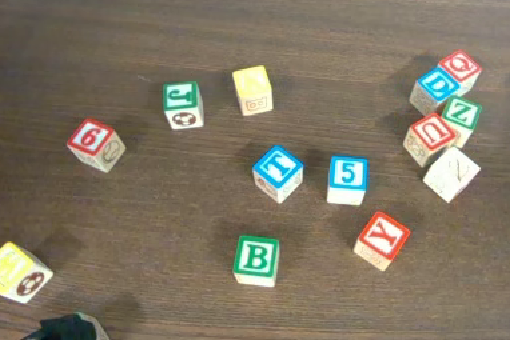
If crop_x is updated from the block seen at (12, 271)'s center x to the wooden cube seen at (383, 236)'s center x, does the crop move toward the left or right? right
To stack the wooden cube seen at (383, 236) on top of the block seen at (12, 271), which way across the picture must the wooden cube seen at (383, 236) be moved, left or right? left
